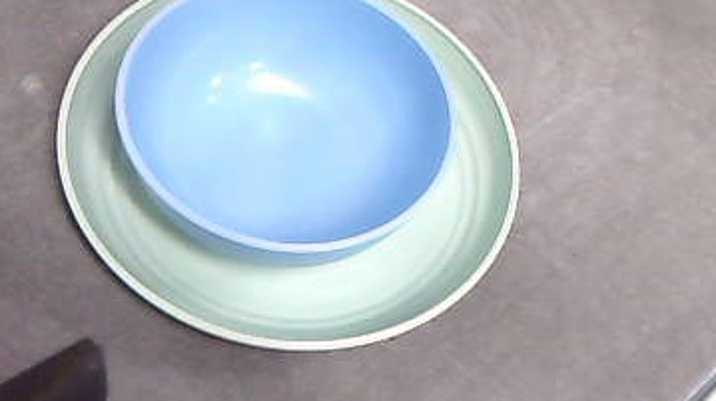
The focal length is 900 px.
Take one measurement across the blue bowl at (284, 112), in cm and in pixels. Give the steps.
Real size ≈ 13.6 cm
Edges: (136, 38), (428, 190)
Size in the image = √((428 − 136)² + (190 − 38)²) = 329 px
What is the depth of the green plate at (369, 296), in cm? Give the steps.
Real size ≈ 20.3 cm
Edges: (58, 157), (517, 157)
Size in the image = 517 − 58 = 459 px
Depth = focal length × real size / size in the image = 900 × 20.3 / 459 = 39.8 cm
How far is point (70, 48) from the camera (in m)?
0.424
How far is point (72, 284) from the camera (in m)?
0.363
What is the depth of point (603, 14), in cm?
52.8
